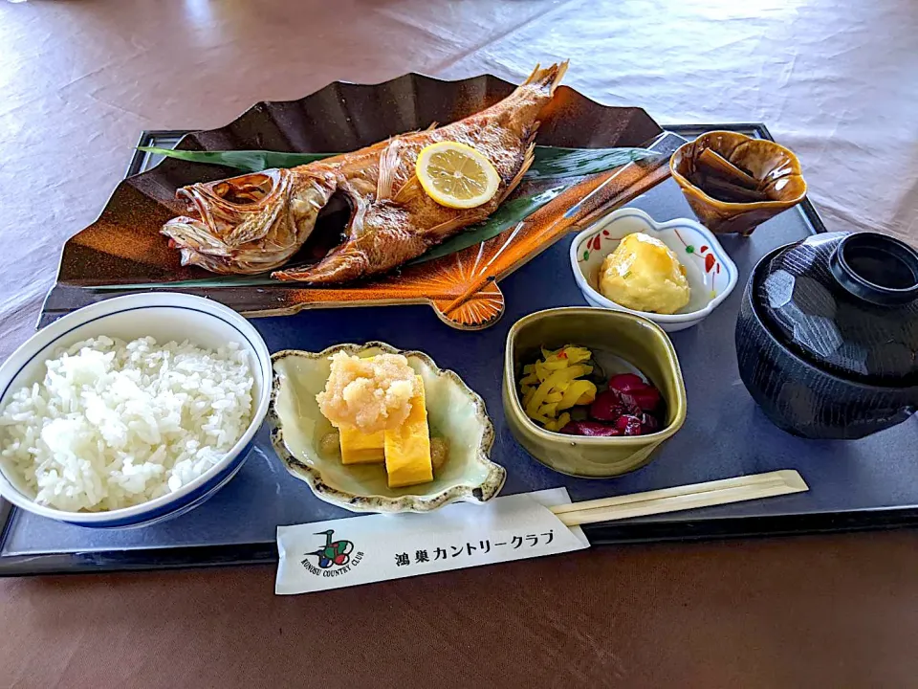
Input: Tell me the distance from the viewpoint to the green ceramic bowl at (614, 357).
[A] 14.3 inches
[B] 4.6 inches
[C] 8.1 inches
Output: A
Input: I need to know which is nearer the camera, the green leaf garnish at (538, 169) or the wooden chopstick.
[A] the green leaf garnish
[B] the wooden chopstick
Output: B
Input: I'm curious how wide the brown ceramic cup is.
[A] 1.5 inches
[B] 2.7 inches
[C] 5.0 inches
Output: B
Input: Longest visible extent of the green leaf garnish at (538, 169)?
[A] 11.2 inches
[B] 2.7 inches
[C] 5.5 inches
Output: A
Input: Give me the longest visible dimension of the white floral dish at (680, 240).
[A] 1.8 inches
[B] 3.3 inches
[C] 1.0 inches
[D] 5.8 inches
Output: B
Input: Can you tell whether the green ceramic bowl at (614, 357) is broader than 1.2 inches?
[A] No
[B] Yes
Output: B
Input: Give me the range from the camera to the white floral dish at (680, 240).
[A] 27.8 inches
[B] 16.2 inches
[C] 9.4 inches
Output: B
